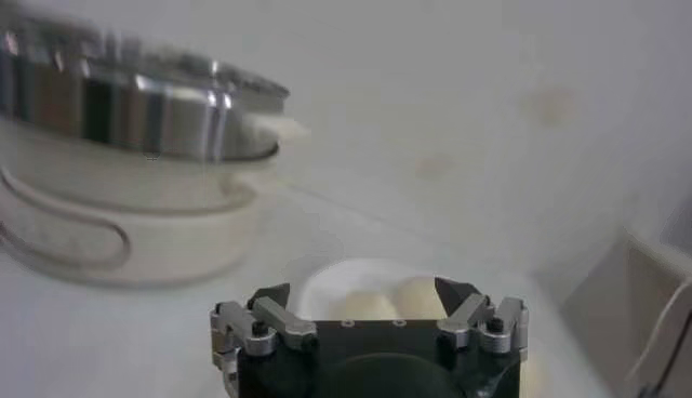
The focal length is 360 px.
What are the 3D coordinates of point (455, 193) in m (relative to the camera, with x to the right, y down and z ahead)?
(0.207, -0.024, 0.689)

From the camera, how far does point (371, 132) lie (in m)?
0.70

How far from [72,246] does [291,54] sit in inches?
20.81

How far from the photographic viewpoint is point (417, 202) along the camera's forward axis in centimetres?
71.1

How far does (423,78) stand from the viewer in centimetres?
65.6

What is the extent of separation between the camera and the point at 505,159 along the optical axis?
0.65 meters

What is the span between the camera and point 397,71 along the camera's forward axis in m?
0.66

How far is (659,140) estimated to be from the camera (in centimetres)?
58.8

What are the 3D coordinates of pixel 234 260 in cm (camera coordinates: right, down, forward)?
(-13.1, 6.2, 40.6)

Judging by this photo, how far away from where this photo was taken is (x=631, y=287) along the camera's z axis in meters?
0.65

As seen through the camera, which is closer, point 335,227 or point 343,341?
point 343,341

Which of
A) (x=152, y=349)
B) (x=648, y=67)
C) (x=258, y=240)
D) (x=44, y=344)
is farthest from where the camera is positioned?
(x=648, y=67)

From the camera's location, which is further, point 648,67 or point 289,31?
point 289,31

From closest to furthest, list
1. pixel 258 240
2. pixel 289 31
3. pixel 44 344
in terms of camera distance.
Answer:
1. pixel 44 344
2. pixel 258 240
3. pixel 289 31

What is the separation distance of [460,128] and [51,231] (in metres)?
0.61

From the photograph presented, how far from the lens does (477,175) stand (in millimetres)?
672

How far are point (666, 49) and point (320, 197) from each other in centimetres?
61.4

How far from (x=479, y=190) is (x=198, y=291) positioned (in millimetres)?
527

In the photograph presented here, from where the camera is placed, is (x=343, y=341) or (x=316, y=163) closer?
(x=343, y=341)

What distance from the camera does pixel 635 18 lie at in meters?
0.55

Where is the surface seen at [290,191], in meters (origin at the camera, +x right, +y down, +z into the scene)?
(-0.105, -0.024, 0.639)

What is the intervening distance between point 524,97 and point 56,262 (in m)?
0.68

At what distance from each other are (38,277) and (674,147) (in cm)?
85.9
